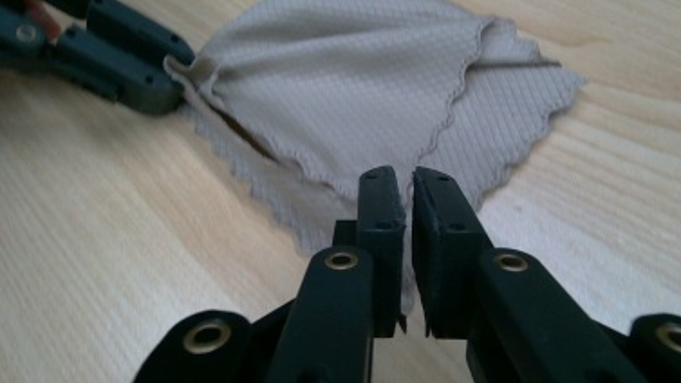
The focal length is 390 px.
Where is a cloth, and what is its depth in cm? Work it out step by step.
Location: (356, 76)
Opposite edges: (251, 193), (467, 13)
Apparent span = sqrt((467 - 251)^2 + (193 - 13)^2) = 281 px
Physical span: about 11.2 cm
Distance from the camera = focal length * physical span / apparent span = 390 * 11.2 / 281 = 15.5 cm
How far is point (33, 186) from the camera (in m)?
0.158
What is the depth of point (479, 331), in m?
0.070
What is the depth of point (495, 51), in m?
0.154
